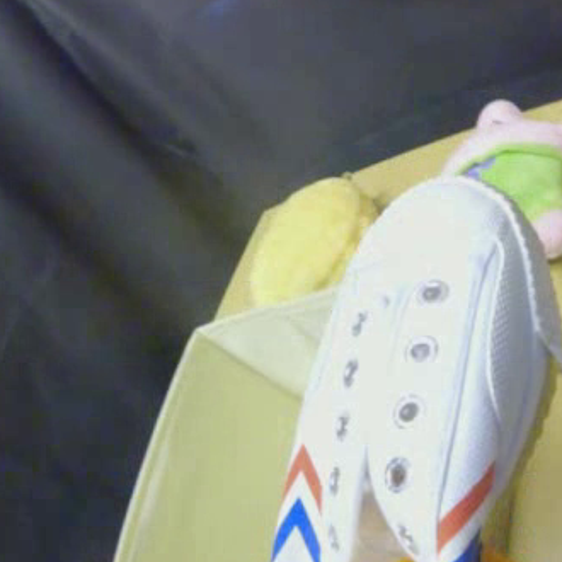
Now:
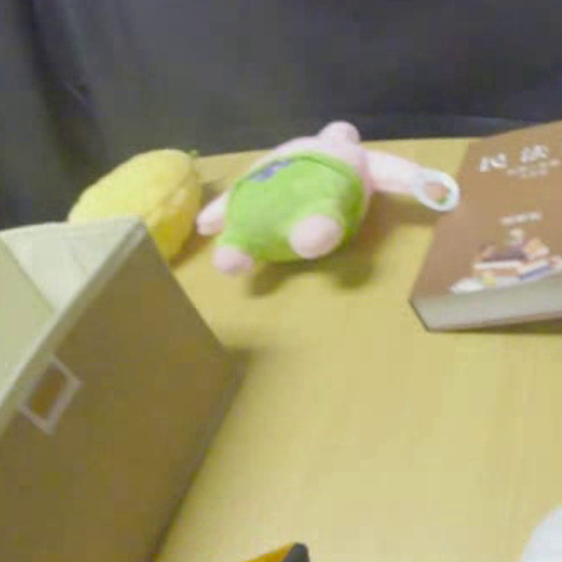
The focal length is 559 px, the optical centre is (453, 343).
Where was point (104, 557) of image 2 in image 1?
out of view
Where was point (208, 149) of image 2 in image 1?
[353, 166]
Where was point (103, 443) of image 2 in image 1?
hidden
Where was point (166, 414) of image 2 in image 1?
hidden
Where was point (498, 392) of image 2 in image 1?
out of view
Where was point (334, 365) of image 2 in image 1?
out of view
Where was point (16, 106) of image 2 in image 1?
[119, 183]
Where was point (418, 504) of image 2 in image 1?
out of view
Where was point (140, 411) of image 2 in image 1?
hidden
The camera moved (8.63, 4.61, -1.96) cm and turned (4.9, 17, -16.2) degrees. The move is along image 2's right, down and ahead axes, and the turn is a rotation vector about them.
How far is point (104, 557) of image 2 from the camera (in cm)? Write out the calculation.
Match in image 1: out of view, so can't triangulate
Depth by eye ≈ 28.3 cm
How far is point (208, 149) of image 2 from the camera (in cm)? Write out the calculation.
Match in image 1: (353, 166)
Lens distortion: too large to triangulate
Depth by eye ≈ 87.1 cm
